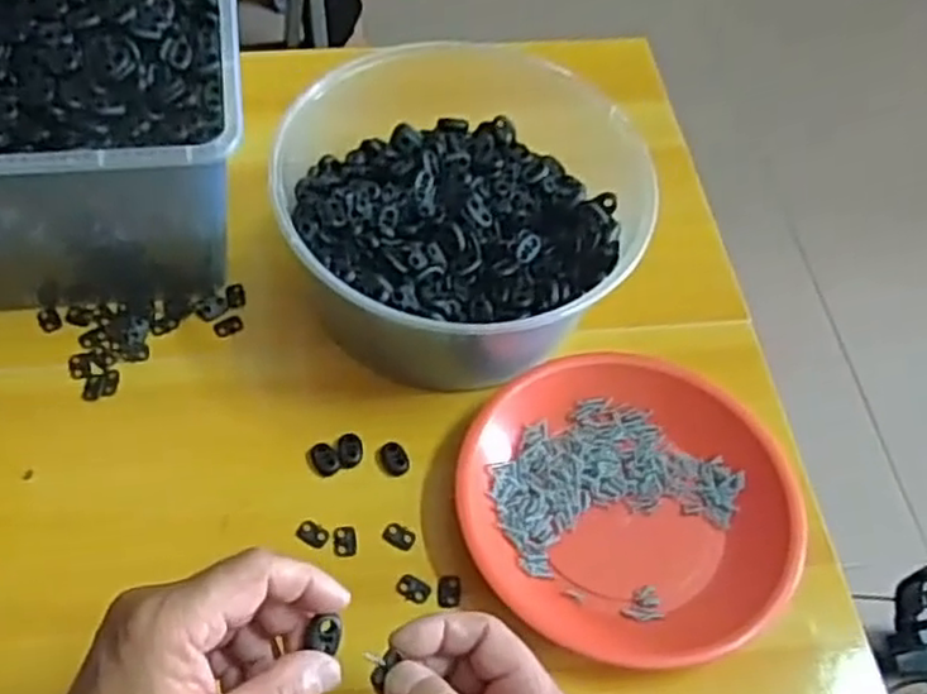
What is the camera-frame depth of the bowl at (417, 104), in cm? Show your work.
Edge pixels: (272, 206), (660, 206)
Actual size across the line of sight ≈ 24.7 cm
Size in the image = 660 − 272 = 388 px
Focal length ≈ 890 px
Depth = focal length × actual size / size in the image = 890 × 24.7 / 388 = 56.7 cm
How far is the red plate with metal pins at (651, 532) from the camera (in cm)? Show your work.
Edge pixels: (456, 512), (806, 514)
Actual size across the line of sight ≈ 20.5 cm
Size in the image = √((806 − 456)² + (514 − 512)²) = 350 px
Depth = focal length × actual size / size in the image = 890 × 20.5 / 350 = 52.1 cm
